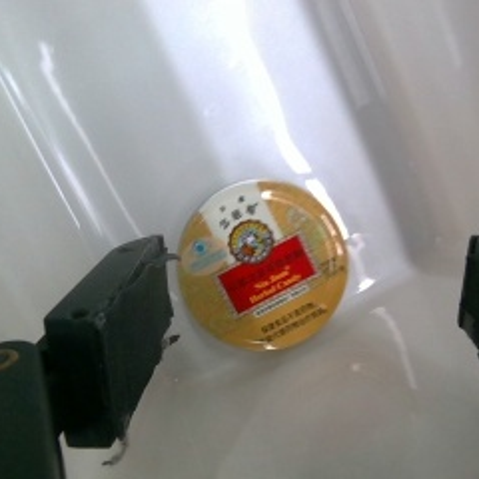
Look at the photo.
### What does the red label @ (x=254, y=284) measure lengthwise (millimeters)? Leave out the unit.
35

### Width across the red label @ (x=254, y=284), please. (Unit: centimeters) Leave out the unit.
1.5

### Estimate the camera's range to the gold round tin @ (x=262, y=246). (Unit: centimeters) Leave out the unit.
17.3

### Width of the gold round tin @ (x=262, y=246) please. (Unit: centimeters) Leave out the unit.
6.7

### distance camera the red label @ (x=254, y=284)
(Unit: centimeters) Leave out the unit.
17.4

